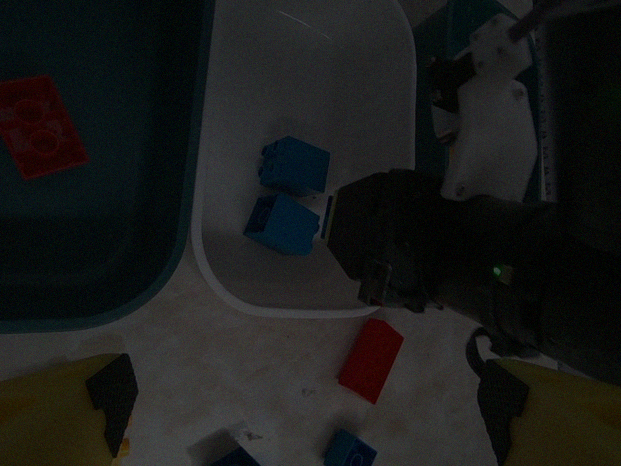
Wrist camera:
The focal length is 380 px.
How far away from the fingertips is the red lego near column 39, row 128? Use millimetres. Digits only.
193
